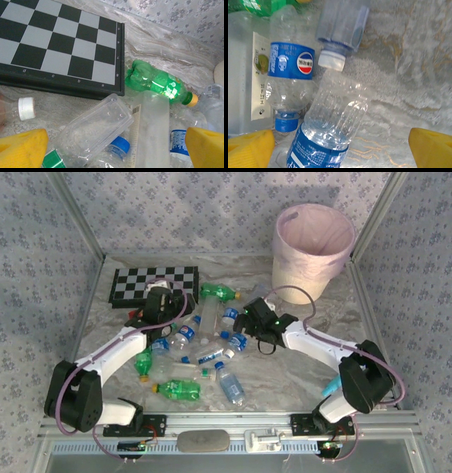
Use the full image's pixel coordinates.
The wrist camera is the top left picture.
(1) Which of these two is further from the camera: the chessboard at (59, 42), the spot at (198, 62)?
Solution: The spot at (198, 62).
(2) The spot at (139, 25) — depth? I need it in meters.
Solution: 0.402 m.
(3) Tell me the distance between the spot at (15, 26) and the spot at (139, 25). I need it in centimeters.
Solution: 30.6 cm.
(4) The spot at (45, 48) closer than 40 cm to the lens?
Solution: Yep.
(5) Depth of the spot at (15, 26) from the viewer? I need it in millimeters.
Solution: 221 mm.
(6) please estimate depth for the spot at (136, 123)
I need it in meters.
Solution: 0.227 m.
